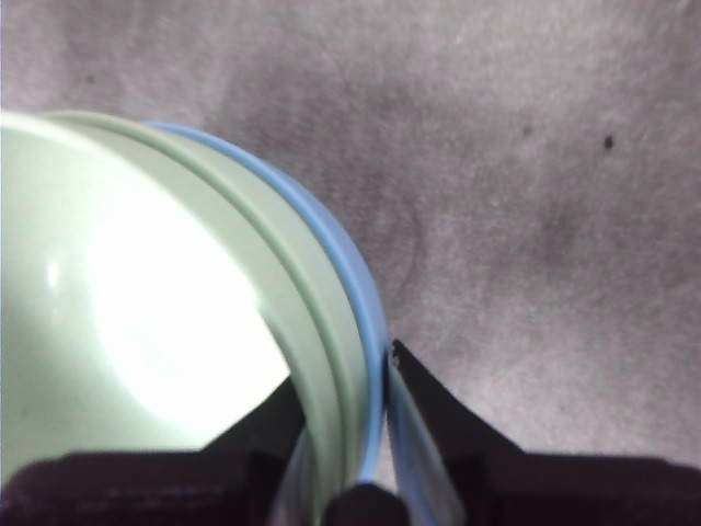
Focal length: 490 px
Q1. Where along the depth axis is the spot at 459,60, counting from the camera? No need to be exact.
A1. Around 16 centimeters.

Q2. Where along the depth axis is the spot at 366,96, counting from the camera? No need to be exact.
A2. Around 18 centimeters.

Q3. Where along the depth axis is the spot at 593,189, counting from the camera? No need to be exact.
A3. Around 15 centimeters.

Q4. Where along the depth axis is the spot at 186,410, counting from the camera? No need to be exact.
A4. Around 16 centimeters.

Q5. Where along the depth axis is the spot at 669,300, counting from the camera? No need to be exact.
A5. Around 15 centimeters.

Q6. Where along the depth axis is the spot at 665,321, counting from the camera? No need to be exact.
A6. Around 15 centimeters.

